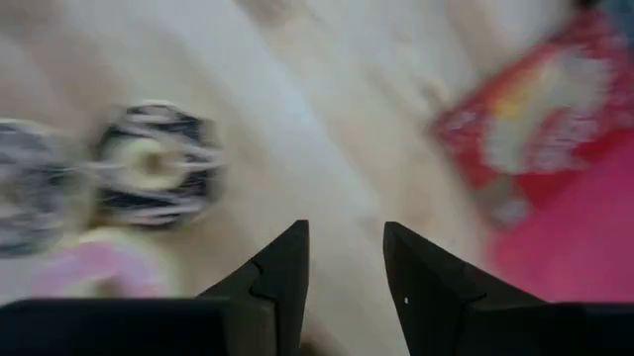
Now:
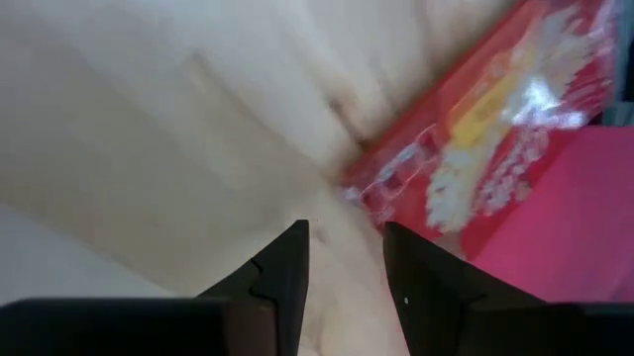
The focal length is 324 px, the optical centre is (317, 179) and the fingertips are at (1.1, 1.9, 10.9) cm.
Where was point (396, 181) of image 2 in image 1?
[463, 131]
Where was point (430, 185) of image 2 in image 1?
[488, 138]
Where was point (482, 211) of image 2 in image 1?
[538, 166]
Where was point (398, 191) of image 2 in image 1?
[465, 137]
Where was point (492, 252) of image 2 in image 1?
[564, 201]
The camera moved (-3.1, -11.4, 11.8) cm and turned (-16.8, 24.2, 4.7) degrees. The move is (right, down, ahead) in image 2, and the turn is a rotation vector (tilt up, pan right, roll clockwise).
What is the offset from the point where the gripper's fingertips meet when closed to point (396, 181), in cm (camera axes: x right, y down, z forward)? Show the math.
Same point in image 1: (463, 131)
Lens distortion: small
Without the rotation = (463, 131) rotated by (16.8, -24.2, -4.7) degrees = (314, 28)
Parallax in y = 28 - 181 = -153 px
Pixels from centre = 28 - 179 = -151 px
Depth = (focal length · move down - pixels from centre · move ahead) / parallax = (324 · (-11.4) - (-151) · 11.8) / (-153) = (-3693.6 - (-1781.8)) / (-153) = -1911.8 / (-153) = 12.5 cm
Right of the camera = (x - centre x) · depth / focal length = (396 - 317) · 12.5 / 324 = 3.0 cm
Down from the camera = (y - centre y) · depth / focal length = (181 - 179) · 12.5 / 324 = 0.1 cm
Offset = (right, down, depth) - fingertips = (3.0, 0.1, 12.5) - (1.1, 1.9, 10.9) = (1.9, -1.8, 1.6) cm
Between the fingers? no
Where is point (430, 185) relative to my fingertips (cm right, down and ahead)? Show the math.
Same point in image 1: (488, 138)
Lens distortion: small
Without the rotation = (488, 138) rotated by (16.8, -24.2, -4.7) degrees = (336, 37)
Parallax in y = 37 - 185 = -148 px
Pixels from centre = 37 - 179 = -142 px
Depth = (focal length · move down - pixels from centre · move ahead) / parallax = (324 · (-11.4) - (-142) · 11.8) / (-148) = (-3693.6 - (-1675.6)) / (-148) = -2018 / (-148) = 13.6 cm
Right of the camera = (x - centre x) · depth / focal length = (430 - 317) · 13.6 / 324 = 4.7 cm
Down from the camera = (y - centre y) · depth / focal length = (185 - 179) · 13.6 / 324 = 0.3 cm
Offset = (right, down, depth) - fingertips = (4.7, 0.3, 13.6) - (1.1, 1.9, 10.9) = (3.6, -1.6, 2.7) cm
Between the fingers? no
